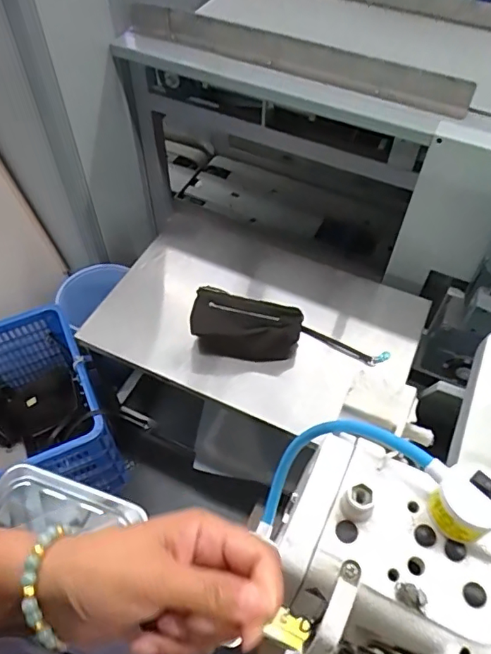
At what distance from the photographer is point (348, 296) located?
1201mm

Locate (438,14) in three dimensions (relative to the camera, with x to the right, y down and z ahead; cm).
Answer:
(48.0, -77.8, 125.7)

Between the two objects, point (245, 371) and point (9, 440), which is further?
point (9, 440)

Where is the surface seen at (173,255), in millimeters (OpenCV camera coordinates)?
(-180, -180, 1268)

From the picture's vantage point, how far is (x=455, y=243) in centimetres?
122.8

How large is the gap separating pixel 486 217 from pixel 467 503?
3.479ft

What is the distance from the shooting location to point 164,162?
5.329 feet

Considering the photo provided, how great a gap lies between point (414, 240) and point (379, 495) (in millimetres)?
1035

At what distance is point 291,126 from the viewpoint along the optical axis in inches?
51.78

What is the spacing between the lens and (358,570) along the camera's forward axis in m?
0.28

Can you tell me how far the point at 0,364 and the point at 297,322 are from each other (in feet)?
2.67

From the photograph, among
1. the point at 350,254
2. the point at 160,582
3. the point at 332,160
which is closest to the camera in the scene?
the point at 160,582

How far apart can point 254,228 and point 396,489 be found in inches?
57.22

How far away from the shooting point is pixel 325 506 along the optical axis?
0.30m

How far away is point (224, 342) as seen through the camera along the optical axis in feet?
3.48

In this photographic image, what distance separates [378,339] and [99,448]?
0.68 metres

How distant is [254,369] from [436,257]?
55.7 cm

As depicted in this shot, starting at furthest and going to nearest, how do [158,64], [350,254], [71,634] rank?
[350,254]
[158,64]
[71,634]

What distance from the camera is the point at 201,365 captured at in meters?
1.08

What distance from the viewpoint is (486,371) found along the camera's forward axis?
2.609 feet

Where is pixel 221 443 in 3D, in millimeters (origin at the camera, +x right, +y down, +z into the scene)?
(-60, 288, 1252)

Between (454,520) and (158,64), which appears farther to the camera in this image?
(158,64)

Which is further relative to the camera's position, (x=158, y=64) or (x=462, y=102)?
(x=158, y=64)
